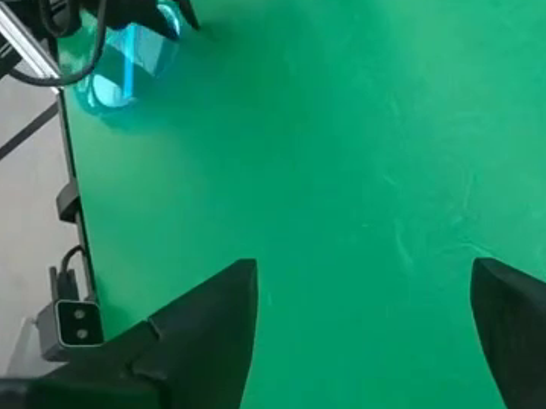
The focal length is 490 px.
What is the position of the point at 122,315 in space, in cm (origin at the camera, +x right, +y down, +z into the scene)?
(-13.2, 9.8, 45.0)

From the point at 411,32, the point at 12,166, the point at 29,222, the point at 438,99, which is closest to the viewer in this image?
the point at 438,99

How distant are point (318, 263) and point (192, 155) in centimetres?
17.1

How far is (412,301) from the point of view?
1.036 feet

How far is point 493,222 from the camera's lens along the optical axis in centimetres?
30.1

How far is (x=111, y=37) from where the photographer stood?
1.799 ft

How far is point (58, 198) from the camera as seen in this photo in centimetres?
55.0

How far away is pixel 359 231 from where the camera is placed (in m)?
0.350

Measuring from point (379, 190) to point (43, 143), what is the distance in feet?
7.229

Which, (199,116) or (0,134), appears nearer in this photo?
(199,116)

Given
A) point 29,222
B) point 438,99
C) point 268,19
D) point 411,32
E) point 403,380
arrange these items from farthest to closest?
1. point 29,222
2. point 268,19
3. point 411,32
4. point 438,99
5. point 403,380

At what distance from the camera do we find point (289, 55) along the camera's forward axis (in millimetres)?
431

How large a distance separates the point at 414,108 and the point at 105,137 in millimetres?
335

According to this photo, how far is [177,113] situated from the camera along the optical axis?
0.487 metres

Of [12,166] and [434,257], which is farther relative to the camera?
[12,166]

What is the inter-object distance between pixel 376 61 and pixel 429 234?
0.148 metres

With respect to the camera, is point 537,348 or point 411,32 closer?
point 537,348

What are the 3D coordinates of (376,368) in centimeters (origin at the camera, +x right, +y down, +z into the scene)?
(6.8, 10.7, 31.7)

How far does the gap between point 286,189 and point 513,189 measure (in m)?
0.170

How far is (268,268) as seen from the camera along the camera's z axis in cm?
38.3

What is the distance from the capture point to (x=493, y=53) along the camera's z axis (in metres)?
0.330

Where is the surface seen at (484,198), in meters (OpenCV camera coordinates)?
(0.138, -0.004, 0.308)

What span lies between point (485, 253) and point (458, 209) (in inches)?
1.35
